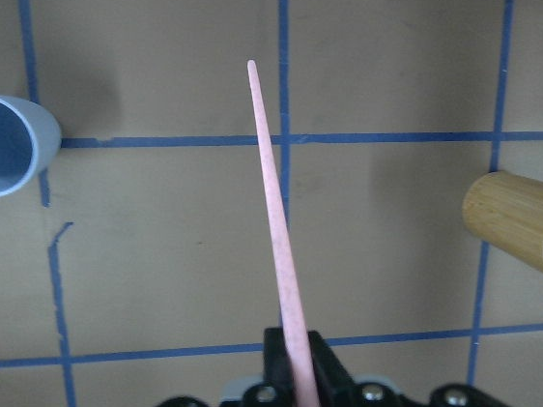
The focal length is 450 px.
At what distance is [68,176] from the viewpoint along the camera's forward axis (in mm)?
450

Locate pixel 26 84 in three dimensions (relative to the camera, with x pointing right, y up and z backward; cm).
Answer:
(-23.5, 11.4, -42.4)

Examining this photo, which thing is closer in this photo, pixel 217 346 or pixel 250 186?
pixel 250 186

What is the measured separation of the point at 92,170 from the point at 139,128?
6.5 centimetres

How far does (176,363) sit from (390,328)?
0.254 meters

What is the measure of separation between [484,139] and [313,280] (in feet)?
0.804

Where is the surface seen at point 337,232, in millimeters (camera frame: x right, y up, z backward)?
(74, -32, -502)

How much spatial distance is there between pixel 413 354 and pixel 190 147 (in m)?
0.363

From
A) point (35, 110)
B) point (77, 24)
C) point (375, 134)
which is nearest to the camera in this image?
point (35, 110)

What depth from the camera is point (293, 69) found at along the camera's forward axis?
452 millimetres

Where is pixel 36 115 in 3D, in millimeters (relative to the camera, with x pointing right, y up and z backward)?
(-197, 74, -371)

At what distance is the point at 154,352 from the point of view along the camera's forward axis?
509mm

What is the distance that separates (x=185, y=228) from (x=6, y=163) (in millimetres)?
181

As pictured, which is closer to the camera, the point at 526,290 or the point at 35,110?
the point at 35,110

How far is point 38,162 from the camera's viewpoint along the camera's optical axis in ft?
1.149

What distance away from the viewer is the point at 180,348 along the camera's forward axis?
0.512 m

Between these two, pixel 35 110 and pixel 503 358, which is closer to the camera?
pixel 35 110

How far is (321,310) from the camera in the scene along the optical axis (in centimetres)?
52.3

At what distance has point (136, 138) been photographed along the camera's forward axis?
44.9 cm

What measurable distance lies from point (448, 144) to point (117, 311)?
40.6 centimetres

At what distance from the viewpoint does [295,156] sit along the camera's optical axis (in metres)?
0.474

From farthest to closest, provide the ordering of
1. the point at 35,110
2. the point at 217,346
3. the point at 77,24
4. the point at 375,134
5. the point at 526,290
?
1. the point at 526,290
2. the point at 217,346
3. the point at 375,134
4. the point at 77,24
5. the point at 35,110

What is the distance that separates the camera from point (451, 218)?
0.515 meters
